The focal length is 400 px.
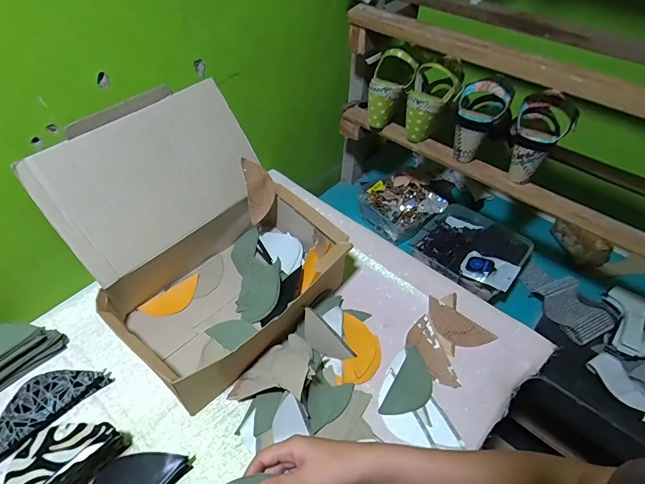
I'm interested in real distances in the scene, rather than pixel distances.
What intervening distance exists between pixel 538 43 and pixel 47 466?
93.9cm

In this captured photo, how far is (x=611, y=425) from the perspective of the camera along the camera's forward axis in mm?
655

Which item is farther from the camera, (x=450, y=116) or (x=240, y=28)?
(x=450, y=116)

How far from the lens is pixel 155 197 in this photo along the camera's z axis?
22.81 inches

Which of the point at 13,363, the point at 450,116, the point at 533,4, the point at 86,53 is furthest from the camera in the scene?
the point at 533,4

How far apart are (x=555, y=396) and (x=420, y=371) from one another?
0.975ft

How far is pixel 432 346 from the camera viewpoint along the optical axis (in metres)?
0.61

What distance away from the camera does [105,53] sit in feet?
1.62

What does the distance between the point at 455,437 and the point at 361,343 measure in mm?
173

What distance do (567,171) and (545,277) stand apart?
21.9 cm

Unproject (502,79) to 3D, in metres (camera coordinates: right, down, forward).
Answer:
(0.297, -0.268, 0.668)

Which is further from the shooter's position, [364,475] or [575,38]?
[575,38]

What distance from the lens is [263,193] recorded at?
67.9 centimetres

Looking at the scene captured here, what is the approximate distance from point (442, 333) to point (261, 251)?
0.33 meters

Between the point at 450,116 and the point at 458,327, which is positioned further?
the point at 450,116

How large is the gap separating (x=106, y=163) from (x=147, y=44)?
0.561 feet

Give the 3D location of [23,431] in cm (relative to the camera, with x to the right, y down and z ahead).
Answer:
(-37.5, 23.7, 48.0)

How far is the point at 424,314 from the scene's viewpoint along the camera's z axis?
2.093 feet

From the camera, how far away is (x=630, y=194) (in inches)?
29.18

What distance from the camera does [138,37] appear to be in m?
0.51

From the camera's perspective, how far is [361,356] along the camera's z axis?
593 mm

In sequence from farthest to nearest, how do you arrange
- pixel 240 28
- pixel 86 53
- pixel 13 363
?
pixel 240 28
pixel 13 363
pixel 86 53

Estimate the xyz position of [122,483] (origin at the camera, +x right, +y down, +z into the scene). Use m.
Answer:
(-0.234, 0.282, 0.452)
